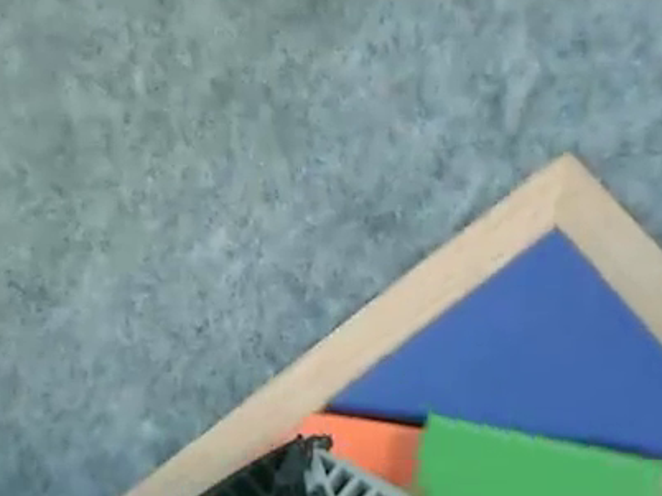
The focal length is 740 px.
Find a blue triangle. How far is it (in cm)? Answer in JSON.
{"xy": [540, 353], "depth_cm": 12.0}
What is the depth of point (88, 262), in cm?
16.4
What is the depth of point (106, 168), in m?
0.167
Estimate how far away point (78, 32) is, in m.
0.176
